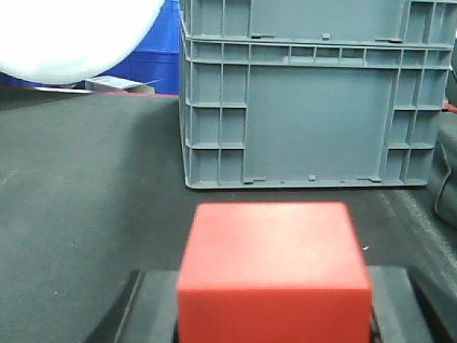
Q: Would a 50 cm gap between the fingers be wide enough for the grey crate at pixel column 299, row 58? Yes or no?
A: yes
Q: For the grey crate at pixel column 299, row 58 to reach the magnetic block at pixel column 273, row 286, which vertical direction in the image does it need to move?
A: down
Q: Is the grey crate at pixel column 299, row 58 supposed to come closer to the camera or go farther from the camera to get to the magnetic block at pixel column 273, row 286?
A: closer
Q: Does the grey crate at pixel column 299, row 58 have to shift right or left so it's in the horizontal middle of the photo?
A: left
